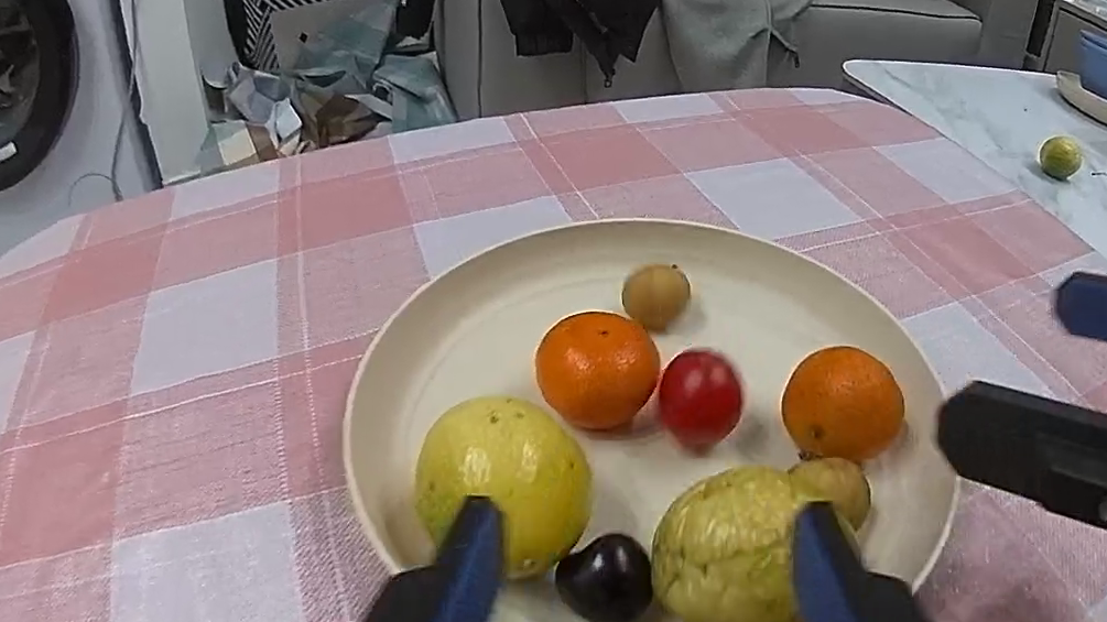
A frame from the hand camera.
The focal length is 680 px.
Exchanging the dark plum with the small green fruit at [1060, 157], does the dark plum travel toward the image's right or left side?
right

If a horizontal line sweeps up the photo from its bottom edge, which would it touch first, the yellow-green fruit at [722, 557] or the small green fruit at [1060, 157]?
the yellow-green fruit

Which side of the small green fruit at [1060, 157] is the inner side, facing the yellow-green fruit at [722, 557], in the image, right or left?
left

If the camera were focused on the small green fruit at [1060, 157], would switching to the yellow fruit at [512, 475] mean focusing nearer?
yes

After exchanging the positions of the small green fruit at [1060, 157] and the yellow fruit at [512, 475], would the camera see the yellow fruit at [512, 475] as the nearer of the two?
no

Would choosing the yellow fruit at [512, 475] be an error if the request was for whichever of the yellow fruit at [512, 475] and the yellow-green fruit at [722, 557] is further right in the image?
yes

